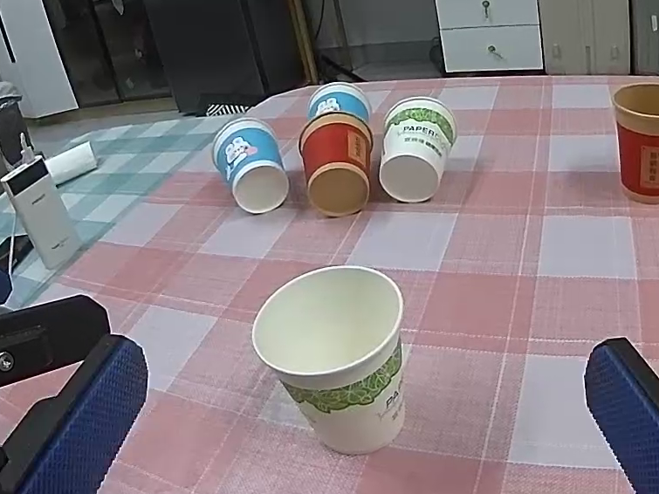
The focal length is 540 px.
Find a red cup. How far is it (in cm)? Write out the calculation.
Location: (335, 163)
Edges: (304, 164), (369, 164)
Size in the image = 369 − 304 = 65 px
True size ≈ 6.0 cm
Distance = focal length × true size ÷ size in the image = 540 × 6.0 ÷ 65 = 49.8 cm
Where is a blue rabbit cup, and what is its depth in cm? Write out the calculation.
Location: (250, 163)
Edges: (223, 180), (279, 152)
Size in the image = √((279 − 223)² + (180 − 152)²) = 63 px
True size ≈ 6.2 cm
Distance = focal length × true size ÷ size in the image = 540 × 6.2 ÷ 63 = 53.1 cm
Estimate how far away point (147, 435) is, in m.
0.304
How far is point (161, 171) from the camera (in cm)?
90.1
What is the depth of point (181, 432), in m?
0.304
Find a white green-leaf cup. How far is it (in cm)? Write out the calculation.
Location: (416, 150)
Edges: (382, 146), (449, 153)
Size in the image = √((449 − 382)² + (153 − 146)²) = 67 px
True size ≈ 6.1 cm
Distance = focal length × true size ÷ size in the image = 540 × 6.1 ÷ 67 = 49.2 cm
